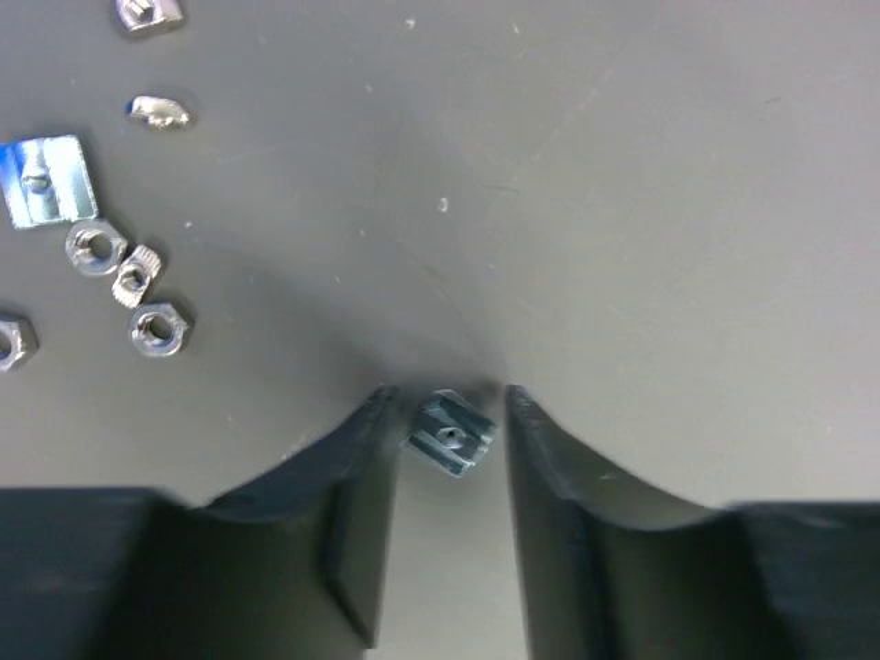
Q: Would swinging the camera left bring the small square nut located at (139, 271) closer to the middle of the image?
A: Yes.
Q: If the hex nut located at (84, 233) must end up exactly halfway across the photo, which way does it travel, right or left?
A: Right.
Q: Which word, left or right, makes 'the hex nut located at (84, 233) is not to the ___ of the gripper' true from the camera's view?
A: Right.
